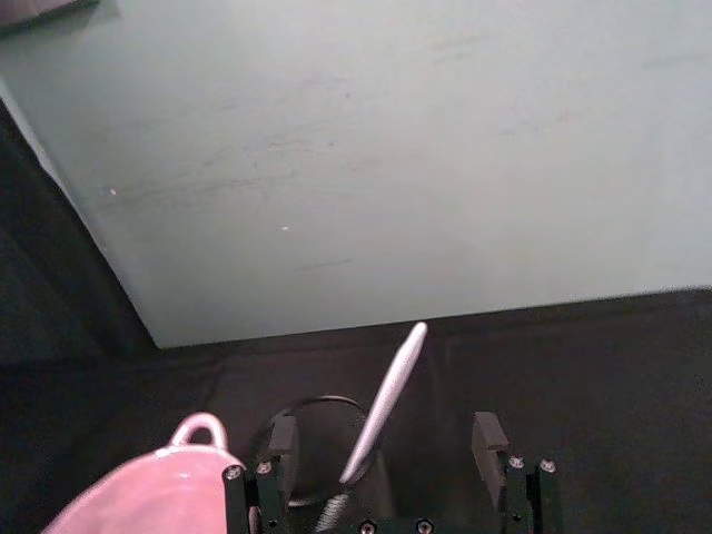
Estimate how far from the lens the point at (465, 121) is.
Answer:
The estimated depth of the point at (465, 121) from the camera is 28.4 in.
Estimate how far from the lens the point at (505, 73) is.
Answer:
The estimated depth of the point at (505, 73) from the camera is 26.7 in.
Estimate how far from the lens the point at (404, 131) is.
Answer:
The estimated depth of the point at (404, 131) from the camera is 29.1 in.
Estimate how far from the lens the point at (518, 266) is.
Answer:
The estimated depth of the point at (518, 266) from the camera is 33.0 in.
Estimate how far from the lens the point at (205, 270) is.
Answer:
The estimated depth of the point at (205, 270) from the camera is 36.6 in.
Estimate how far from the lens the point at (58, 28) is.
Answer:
The estimated depth of the point at (58, 28) from the camera is 28.7 in.
